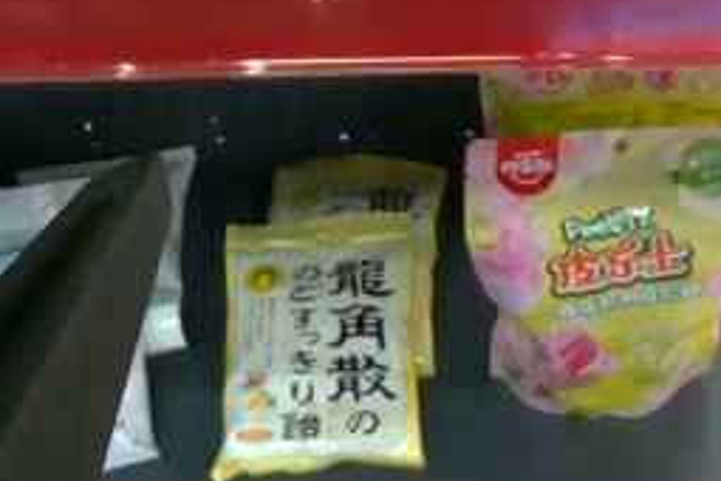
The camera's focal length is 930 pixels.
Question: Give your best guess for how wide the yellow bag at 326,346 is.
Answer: Around 14.1cm.

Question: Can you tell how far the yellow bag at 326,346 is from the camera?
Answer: Around 63.8cm.

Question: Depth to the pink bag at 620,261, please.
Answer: Around 54.0cm.

